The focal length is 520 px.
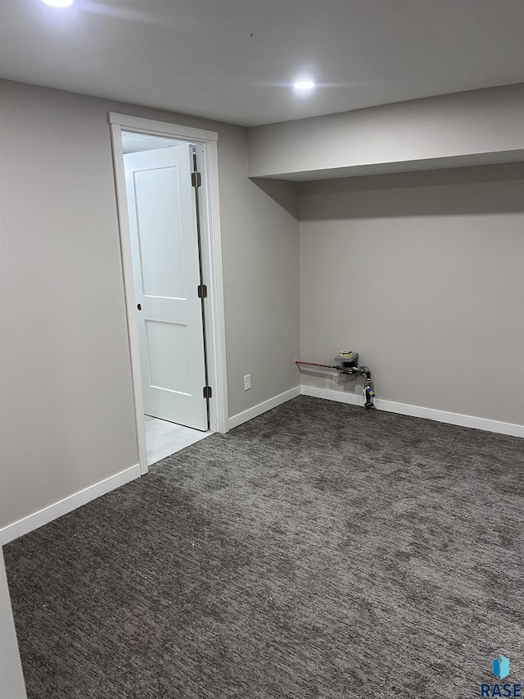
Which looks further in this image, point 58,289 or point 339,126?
point 339,126

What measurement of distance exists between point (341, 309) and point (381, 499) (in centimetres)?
189

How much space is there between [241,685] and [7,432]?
1624mm

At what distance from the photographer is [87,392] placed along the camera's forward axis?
2.99 metres

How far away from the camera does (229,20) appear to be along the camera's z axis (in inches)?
68.9

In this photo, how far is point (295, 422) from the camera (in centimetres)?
419

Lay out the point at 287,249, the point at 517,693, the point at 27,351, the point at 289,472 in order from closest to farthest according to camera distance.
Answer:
the point at 517,693, the point at 27,351, the point at 289,472, the point at 287,249

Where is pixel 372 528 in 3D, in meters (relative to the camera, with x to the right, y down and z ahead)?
(0.58, 0.93, 2.73)

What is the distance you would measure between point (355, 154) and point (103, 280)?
178 centimetres

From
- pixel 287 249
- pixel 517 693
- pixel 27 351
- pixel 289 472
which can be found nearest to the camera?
pixel 517 693

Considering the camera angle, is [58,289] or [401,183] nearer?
[58,289]

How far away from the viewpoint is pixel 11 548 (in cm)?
263

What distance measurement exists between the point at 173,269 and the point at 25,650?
8.50ft

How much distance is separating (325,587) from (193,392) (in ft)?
6.70

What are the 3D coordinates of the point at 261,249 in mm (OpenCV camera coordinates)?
(-3, -792, 4160)

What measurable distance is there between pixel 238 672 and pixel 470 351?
9.18ft

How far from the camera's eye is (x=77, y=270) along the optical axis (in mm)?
2859

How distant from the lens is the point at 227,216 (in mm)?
3791

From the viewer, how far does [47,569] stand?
8.11ft

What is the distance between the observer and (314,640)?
2.02 m

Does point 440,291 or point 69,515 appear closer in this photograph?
point 69,515

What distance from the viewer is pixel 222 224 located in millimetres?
3756

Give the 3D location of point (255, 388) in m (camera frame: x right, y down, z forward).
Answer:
(-0.05, 0.32, 4.30)
